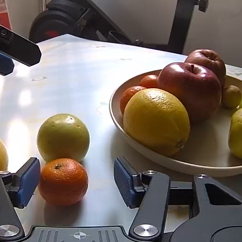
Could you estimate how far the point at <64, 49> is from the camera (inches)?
approx. 20.4 inches
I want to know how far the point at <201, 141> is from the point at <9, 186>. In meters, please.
approx. 0.189 meters
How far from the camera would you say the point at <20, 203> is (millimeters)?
approx. 85 millimeters
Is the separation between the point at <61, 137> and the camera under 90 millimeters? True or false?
false
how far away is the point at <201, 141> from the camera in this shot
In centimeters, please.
approx. 22.7 centimeters
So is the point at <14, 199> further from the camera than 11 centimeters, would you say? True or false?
false
